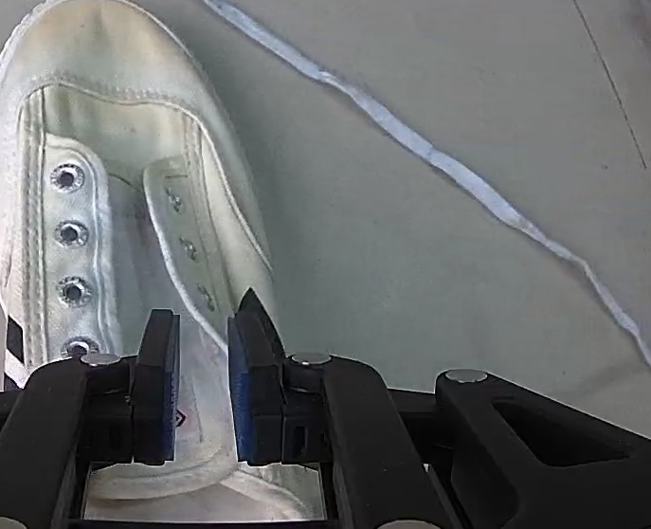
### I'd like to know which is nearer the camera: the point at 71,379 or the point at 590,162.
The point at 71,379

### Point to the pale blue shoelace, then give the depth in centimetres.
379,109, 32 cm

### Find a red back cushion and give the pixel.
I can't answer that: there isn't a red back cushion in the photo.

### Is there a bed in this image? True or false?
False

